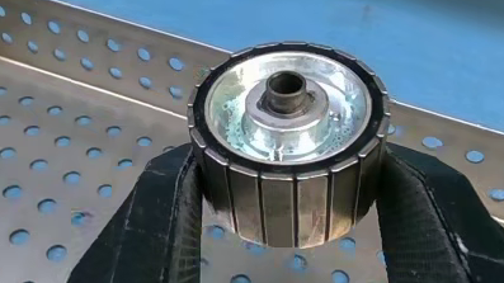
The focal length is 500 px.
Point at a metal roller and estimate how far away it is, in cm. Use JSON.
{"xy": [288, 118], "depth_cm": 8.8}
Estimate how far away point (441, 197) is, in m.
0.073
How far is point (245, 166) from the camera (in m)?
0.082
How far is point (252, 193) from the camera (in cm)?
8.4
